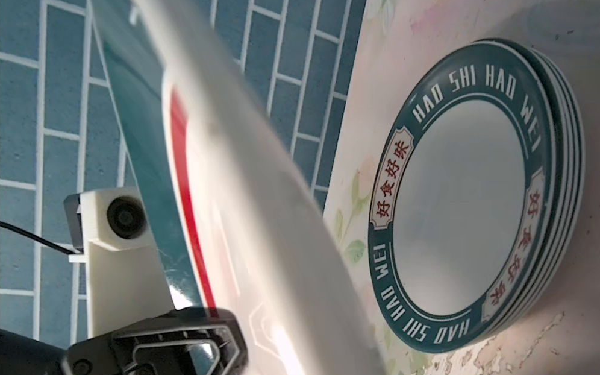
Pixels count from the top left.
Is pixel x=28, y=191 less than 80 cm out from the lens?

yes

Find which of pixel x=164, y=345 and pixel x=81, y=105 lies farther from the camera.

pixel x=81, y=105

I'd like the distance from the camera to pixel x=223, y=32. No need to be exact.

57 cm

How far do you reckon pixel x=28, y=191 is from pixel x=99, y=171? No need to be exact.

8 cm

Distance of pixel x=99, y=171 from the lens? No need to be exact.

56 cm

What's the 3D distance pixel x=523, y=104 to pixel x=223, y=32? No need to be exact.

44 cm

